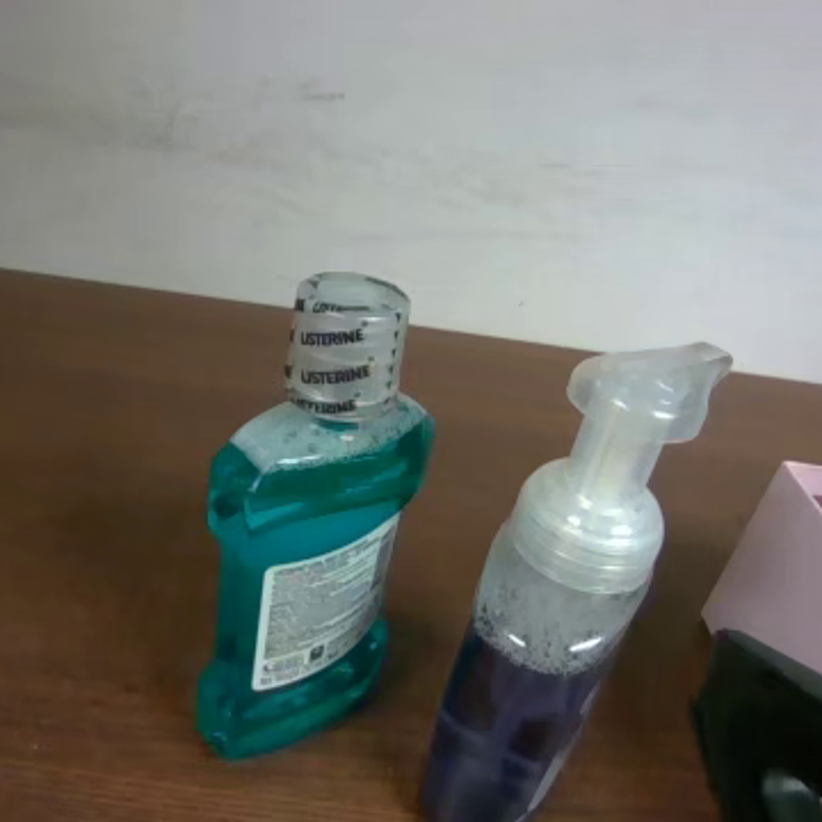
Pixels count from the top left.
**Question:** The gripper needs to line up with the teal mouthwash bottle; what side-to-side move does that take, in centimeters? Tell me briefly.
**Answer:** Around 0.8 cm to the left.

